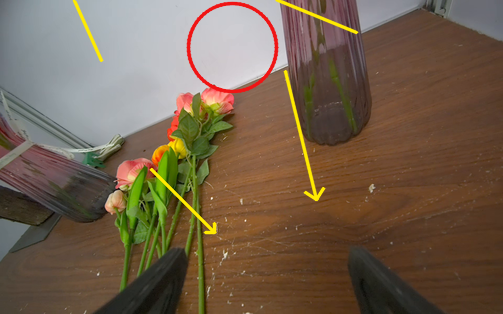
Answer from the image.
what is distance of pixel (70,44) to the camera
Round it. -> 0.47 m
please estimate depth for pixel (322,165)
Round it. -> 0.24 m
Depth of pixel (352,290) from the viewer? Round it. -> 0.15 m
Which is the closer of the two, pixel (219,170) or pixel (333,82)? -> Pixel (333,82)
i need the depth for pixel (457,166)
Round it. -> 0.18 m
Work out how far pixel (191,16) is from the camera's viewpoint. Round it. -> 0.42 m
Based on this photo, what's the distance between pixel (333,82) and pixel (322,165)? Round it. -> 0.10 m
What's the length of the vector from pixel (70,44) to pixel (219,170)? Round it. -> 0.54 m
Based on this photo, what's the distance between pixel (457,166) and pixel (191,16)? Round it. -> 0.54 m
